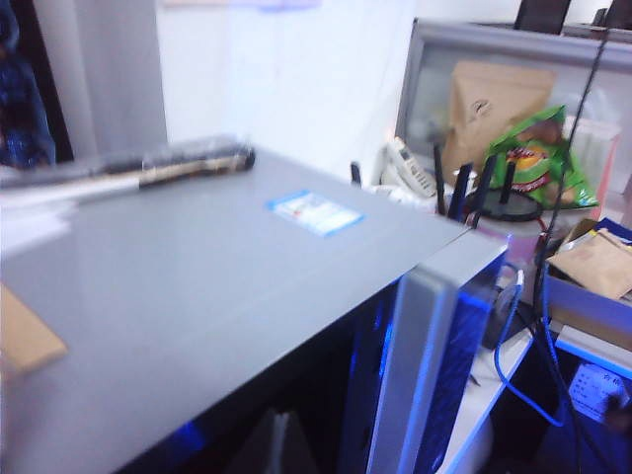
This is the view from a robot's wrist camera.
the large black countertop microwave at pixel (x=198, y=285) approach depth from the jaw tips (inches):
5
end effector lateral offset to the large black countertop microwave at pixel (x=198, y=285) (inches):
2 left
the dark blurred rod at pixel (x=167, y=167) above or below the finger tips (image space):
above
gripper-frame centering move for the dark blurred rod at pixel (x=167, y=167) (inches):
5 left / 2 down
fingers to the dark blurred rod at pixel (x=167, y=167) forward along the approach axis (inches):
11
